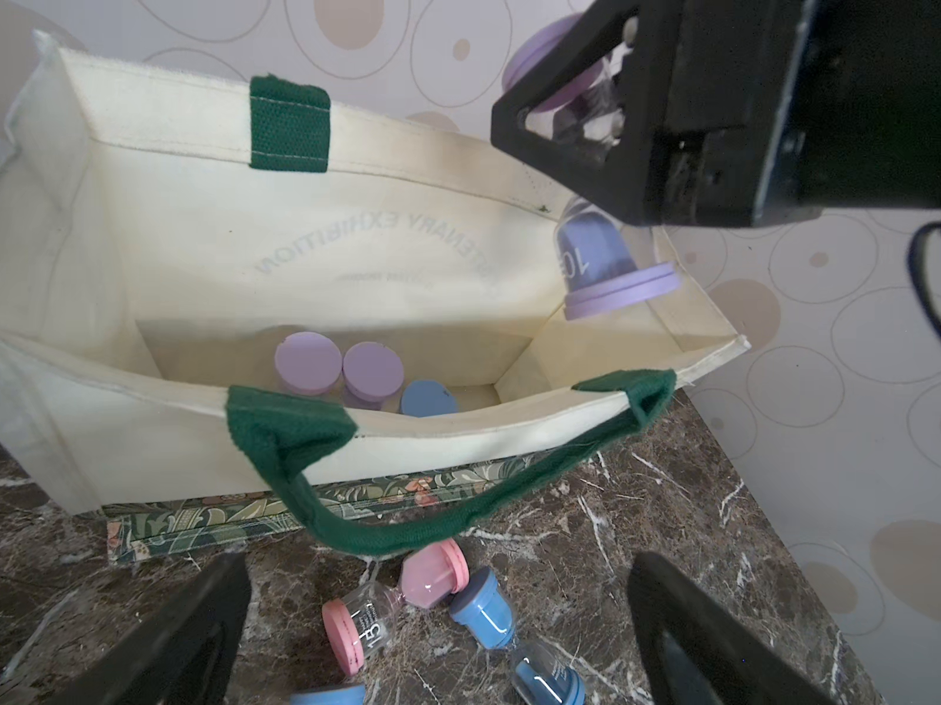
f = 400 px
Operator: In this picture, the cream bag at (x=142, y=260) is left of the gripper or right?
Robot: left
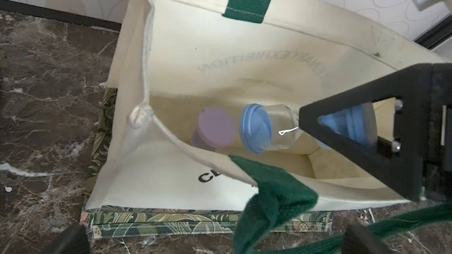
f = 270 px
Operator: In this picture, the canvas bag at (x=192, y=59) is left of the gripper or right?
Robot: left
